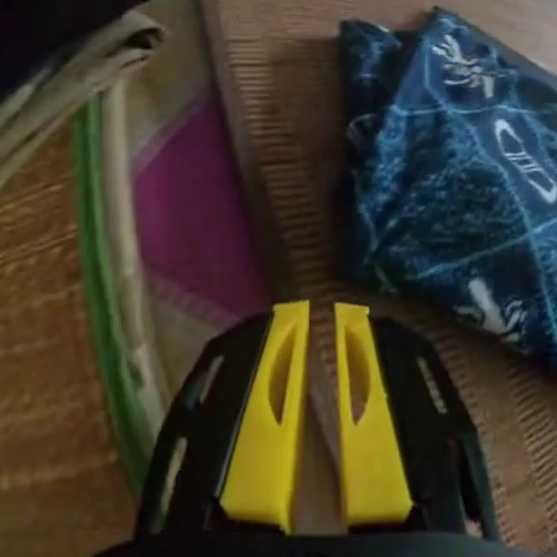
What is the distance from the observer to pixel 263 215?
0.192 metres

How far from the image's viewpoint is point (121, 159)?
0.648ft

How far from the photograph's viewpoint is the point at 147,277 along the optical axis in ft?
0.587

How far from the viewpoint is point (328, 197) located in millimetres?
202

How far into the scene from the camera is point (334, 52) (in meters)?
0.253

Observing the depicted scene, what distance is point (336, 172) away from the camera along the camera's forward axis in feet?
0.684

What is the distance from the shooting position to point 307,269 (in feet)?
0.608

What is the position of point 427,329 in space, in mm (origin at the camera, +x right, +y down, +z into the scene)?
(85, 29, 186)

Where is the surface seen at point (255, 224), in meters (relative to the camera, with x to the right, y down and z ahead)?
(-0.013, -0.029, 0.191)

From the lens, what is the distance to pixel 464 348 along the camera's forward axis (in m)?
0.183

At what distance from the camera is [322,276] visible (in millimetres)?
185

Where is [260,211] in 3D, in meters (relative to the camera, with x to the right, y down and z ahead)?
(-0.010, -0.037, 0.193)
